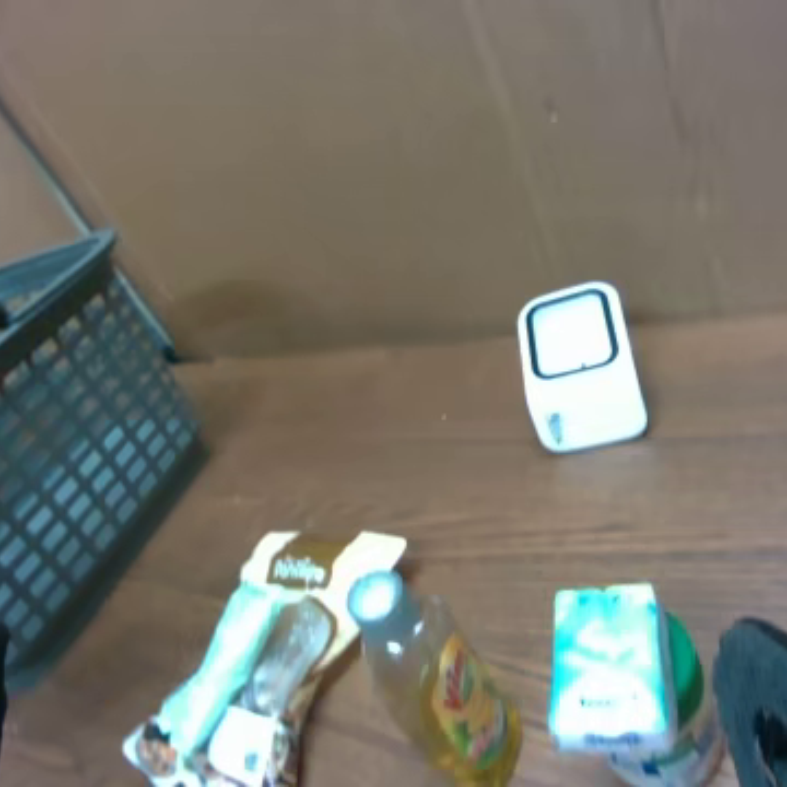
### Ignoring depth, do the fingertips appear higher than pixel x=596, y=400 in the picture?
no

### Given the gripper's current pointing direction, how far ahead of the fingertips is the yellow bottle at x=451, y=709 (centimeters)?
19.7 cm

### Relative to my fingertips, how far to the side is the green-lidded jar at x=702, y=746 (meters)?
0.161 m right

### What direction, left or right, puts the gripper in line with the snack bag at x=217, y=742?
left

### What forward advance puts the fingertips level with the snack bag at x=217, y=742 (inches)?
10.4 in

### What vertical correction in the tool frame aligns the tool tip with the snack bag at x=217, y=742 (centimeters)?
34.6 cm down

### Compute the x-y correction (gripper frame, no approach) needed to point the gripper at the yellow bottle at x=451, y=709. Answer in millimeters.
37 mm right / 236 mm down

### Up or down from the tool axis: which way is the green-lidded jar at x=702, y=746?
down

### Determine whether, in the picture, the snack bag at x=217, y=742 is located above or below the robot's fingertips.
below

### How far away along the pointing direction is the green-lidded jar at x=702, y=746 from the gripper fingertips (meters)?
0.176 m

